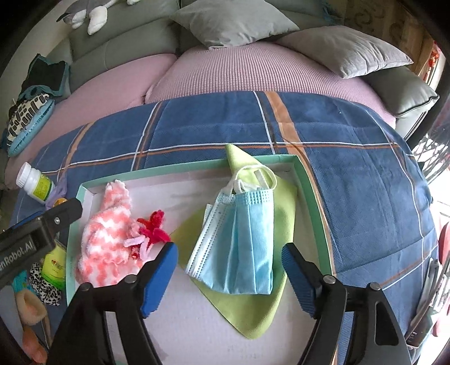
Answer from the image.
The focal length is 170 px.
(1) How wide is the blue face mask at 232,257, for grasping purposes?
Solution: Something like 6.1 cm.
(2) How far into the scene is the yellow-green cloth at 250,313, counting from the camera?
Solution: About 13.6 cm from the camera.
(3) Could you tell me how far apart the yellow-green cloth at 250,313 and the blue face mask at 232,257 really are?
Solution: It's about 6.2 cm.
